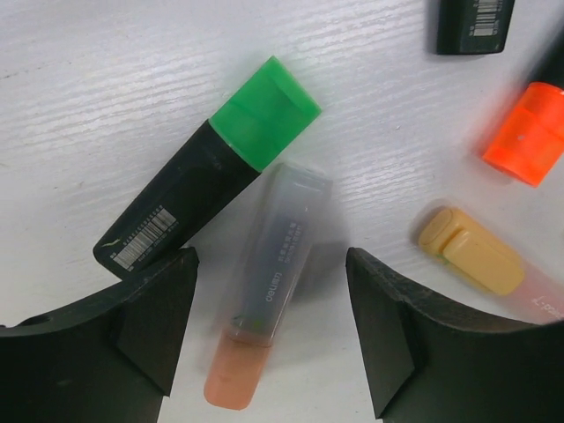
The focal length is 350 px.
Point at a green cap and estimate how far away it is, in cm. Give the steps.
Position in the image: (264, 110)
Endpoints: (232, 148), (298, 83)
Apparent span = √((298 - 232)² + (148 - 83)²) = 93 px
Physical span ≈ 3.2 cm
Depth = focal length × physical span / apparent span = 350 × 3.2 / 93 = 12.0 cm
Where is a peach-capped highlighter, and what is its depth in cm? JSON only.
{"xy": [280, 231], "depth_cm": 14.1}
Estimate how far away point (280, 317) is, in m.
0.155
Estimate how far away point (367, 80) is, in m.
0.129
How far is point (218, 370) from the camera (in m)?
0.157
